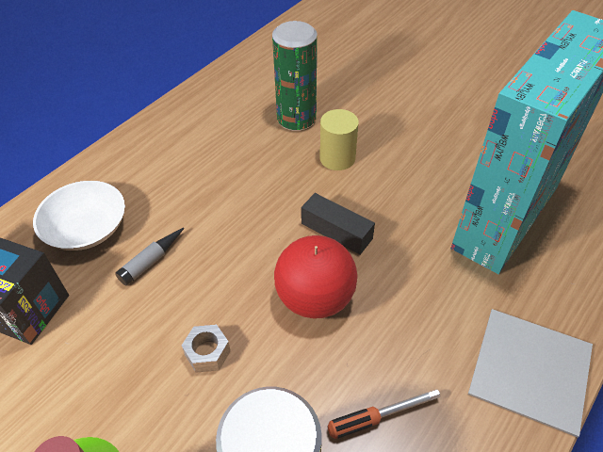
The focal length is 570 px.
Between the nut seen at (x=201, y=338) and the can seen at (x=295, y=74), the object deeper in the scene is the can.
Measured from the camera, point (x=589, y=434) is 1363 millimeters away.
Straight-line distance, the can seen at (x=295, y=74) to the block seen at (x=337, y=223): 197 millimeters.
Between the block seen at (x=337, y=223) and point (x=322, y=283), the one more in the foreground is point (x=322, y=283).
